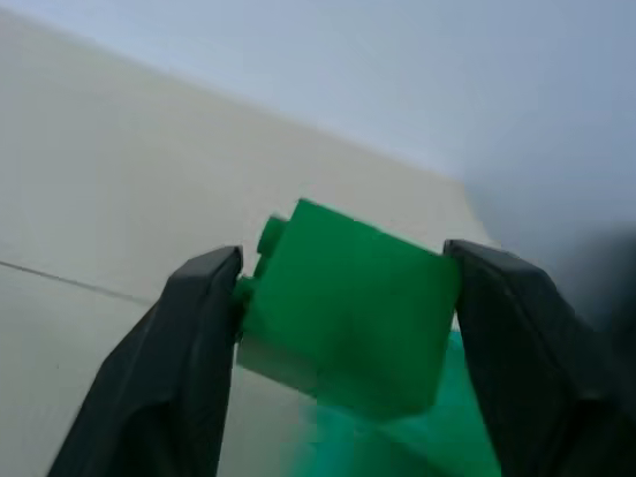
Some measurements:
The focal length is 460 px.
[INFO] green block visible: yes
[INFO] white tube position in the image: no white tube in this image
